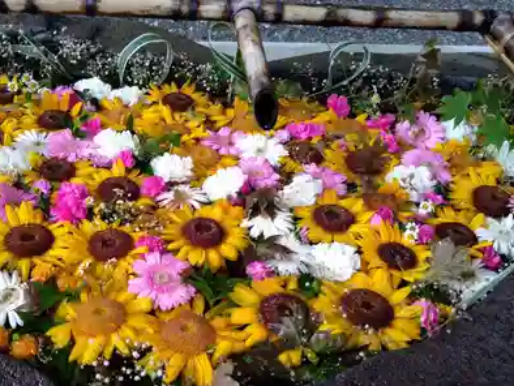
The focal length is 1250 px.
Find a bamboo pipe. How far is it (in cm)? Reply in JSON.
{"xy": [256, 67], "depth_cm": 154.5}
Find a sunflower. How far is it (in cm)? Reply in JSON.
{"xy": [102, 322], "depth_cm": 139.0}
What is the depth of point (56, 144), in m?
1.696
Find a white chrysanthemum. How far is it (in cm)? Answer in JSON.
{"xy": [1, 299], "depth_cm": 143.7}
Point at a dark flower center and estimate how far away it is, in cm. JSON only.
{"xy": [29, 240], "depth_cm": 150.0}
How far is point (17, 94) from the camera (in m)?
1.852
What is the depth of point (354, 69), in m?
1.928
